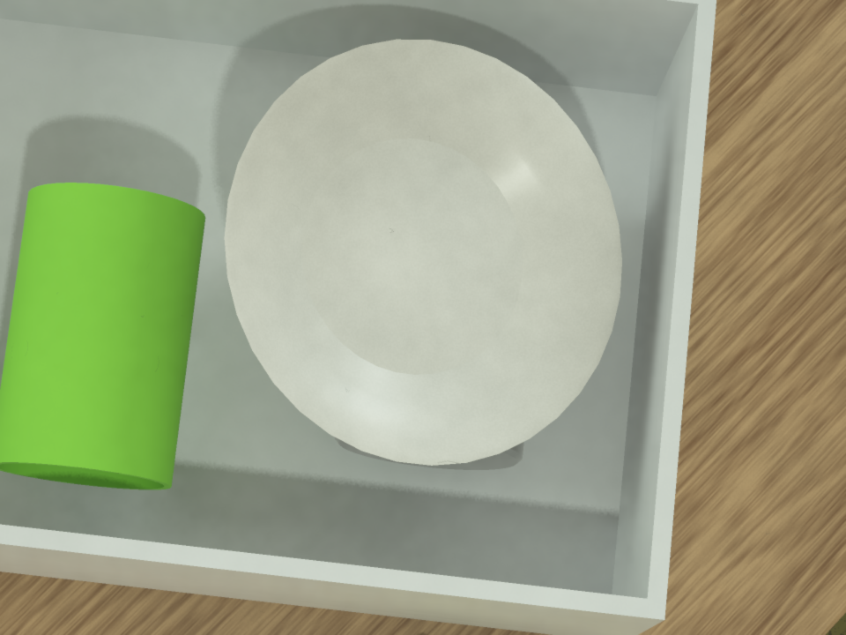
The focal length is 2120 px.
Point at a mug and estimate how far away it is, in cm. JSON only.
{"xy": [100, 336], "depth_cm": 83.8}
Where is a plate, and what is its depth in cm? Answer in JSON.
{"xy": [423, 251], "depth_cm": 85.9}
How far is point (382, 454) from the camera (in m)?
0.82
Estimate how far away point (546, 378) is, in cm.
86.1
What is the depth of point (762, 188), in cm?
98.1
